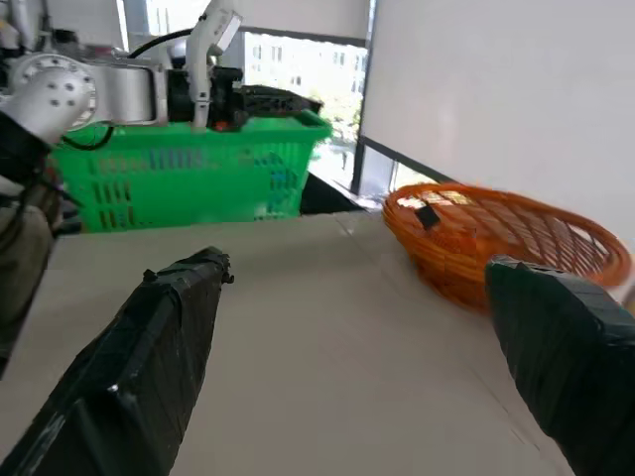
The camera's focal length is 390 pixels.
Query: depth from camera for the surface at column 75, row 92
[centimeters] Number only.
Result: 30.9
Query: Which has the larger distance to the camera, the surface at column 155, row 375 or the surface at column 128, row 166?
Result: surface at column 128, row 166
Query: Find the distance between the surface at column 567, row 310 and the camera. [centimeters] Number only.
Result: 7.0
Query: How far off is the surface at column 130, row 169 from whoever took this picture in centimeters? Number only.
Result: 52.3
